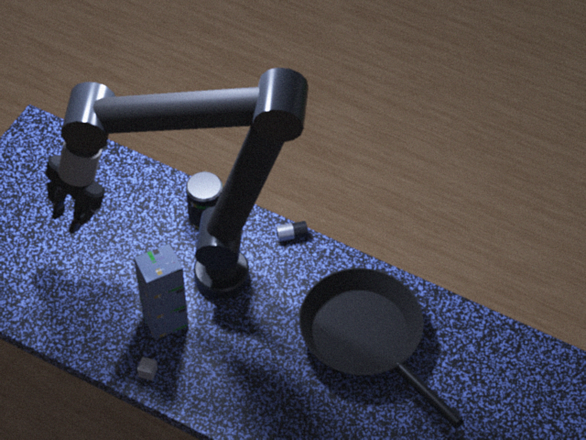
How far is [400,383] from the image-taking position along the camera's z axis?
244.7cm

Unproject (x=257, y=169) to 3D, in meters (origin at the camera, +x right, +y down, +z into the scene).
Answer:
(-0.061, -0.088, 2.228)

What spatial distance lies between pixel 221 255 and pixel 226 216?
107mm

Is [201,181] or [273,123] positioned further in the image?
[201,181]

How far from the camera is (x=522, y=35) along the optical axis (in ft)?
12.569

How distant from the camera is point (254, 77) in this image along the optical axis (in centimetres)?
371.9

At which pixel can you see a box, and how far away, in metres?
[161, 291], 2.371 metres

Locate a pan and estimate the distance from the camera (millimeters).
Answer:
(367, 327), 2513 millimeters

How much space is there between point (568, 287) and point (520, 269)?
0.129 meters

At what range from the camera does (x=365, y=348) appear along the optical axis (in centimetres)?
248.5

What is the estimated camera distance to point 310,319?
251.2cm

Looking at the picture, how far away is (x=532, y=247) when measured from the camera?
338.8cm

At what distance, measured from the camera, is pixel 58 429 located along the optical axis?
10.057 ft

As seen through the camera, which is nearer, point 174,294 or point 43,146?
point 174,294

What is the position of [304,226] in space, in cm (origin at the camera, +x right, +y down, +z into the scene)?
(2.3, 1.4, 261.5)

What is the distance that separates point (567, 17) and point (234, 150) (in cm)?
111.6

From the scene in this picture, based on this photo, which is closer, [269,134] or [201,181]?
[269,134]

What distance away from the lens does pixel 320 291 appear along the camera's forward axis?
2.532 m

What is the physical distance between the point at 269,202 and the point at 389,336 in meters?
1.030
